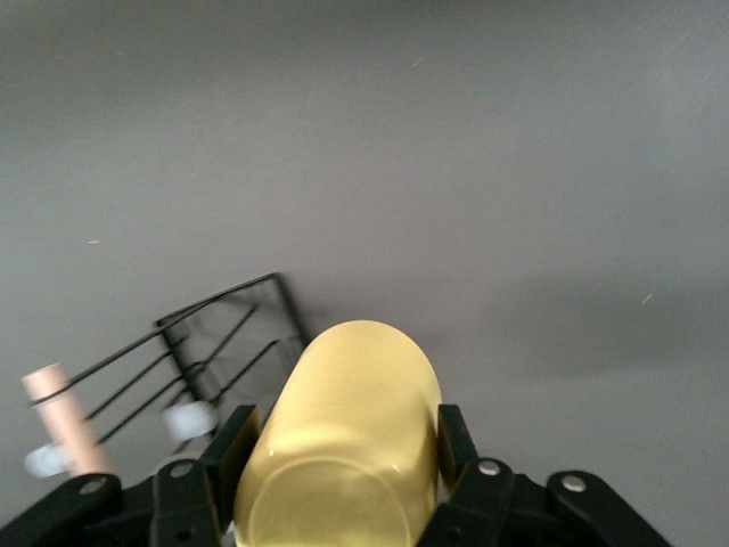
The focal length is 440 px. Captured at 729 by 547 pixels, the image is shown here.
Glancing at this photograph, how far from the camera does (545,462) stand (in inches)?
14.92

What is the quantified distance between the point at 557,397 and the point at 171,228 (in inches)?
14.29

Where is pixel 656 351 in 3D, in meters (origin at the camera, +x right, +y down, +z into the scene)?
(0.224, 0.059, 0.339)

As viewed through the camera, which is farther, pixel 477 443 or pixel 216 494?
pixel 477 443

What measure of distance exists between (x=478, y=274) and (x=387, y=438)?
0.251 metres

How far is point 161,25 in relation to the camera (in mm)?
351

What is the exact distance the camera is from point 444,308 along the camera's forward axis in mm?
363

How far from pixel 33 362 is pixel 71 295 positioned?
9.8cm

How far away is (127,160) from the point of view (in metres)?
0.385

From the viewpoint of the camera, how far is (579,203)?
32.4 centimetres

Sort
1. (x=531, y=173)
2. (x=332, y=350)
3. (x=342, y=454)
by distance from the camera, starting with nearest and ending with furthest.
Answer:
(x=342, y=454) < (x=332, y=350) < (x=531, y=173)

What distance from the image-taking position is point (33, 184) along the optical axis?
408 mm

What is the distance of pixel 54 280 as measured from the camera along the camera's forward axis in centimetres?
43.0

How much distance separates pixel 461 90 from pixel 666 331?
0.239 meters

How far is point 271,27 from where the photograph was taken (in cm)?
33.5

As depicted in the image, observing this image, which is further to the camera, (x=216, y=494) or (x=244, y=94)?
(x=244, y=94)

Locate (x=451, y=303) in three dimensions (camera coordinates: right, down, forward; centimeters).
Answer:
(6.9, 2.3, 36.1)

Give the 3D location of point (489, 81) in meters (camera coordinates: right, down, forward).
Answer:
(0.088, -0.139, 0.315)

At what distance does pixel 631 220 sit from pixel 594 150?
0.058 metres

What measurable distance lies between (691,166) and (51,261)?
1.806 ft

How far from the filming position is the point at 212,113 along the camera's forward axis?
0.360 metres

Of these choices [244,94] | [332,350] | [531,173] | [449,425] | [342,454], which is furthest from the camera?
[244,94]

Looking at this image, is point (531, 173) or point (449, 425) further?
point (531, 173)
